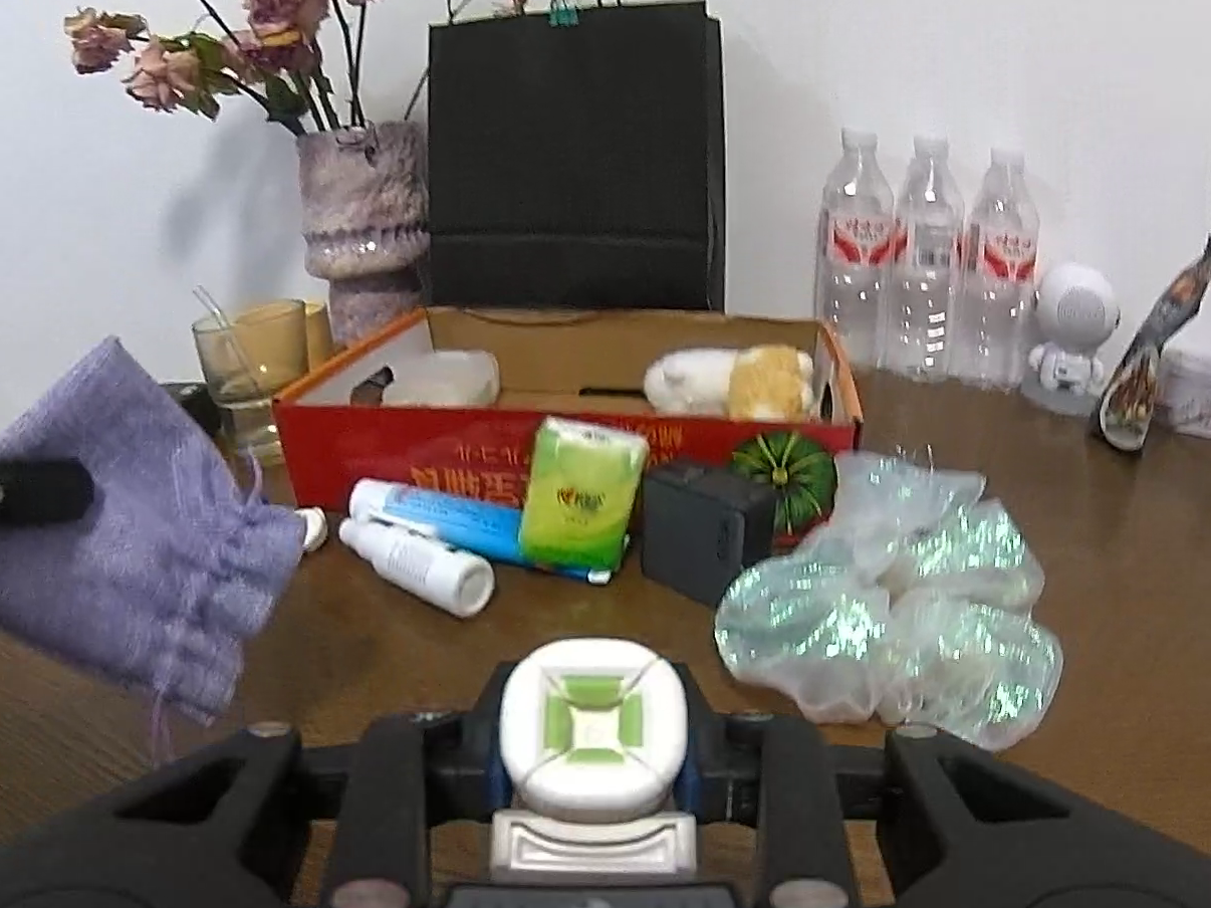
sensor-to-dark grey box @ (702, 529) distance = 0.33 metres.
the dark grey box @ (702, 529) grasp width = 0.06 metres.
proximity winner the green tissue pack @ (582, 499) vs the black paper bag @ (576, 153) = The green tissue pack.
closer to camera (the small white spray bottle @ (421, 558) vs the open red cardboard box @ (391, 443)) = The small white spray bottle.
